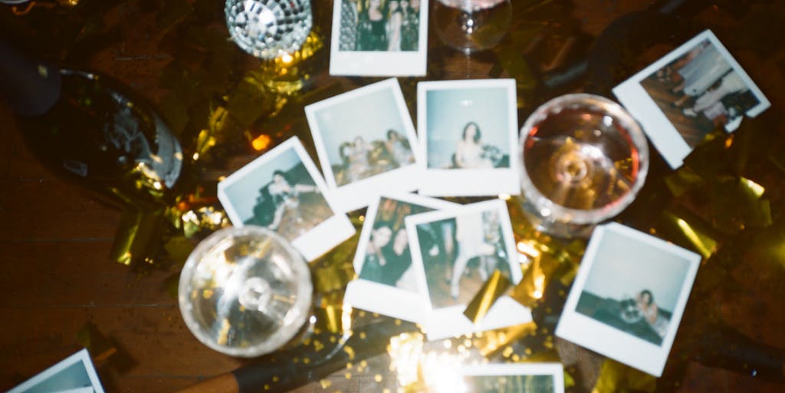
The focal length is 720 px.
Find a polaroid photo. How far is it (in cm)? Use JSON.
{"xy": [690, 96], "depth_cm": 61.7}
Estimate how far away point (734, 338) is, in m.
0.59
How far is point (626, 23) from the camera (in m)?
0.62
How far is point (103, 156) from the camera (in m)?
0.55
